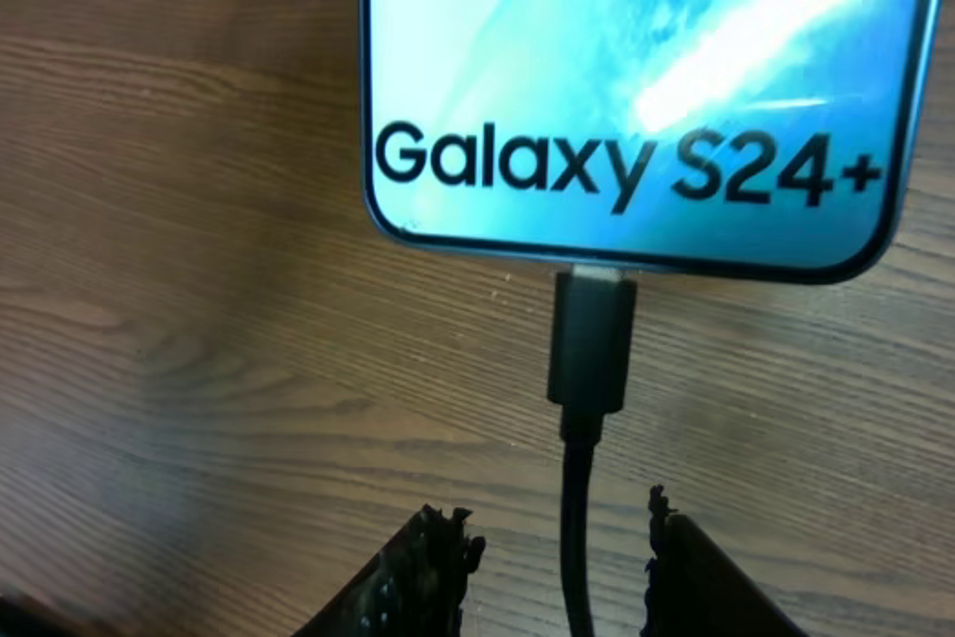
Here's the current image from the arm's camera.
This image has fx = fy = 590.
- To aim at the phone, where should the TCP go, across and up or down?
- 0.014m to the right and 0.062m up
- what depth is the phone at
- about 0.076m
